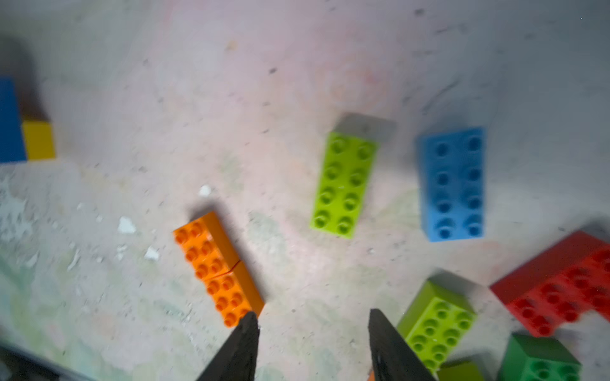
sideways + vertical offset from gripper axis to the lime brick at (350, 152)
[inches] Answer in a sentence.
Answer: Aligning the claw with the lime brick at (350, 152) in the gripper's own frame takes 1.0 inches right and 2.0 inches up.
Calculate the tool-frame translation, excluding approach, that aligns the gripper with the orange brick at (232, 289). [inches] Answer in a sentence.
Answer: The alignment correction needed for the orange brick at (232, 289) in the end effector's frame is 2.6 inches left and 2.4 inches down.
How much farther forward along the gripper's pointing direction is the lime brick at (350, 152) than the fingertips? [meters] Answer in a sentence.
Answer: The along-axis distance from the fingertips to the lime brick at (350, 152) works out to 0.071 meters.
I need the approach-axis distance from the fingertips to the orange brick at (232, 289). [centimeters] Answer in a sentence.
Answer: The along-axis distance from the fingertips to the orange brick at (232, 289) works out to 6.8 centimeters.
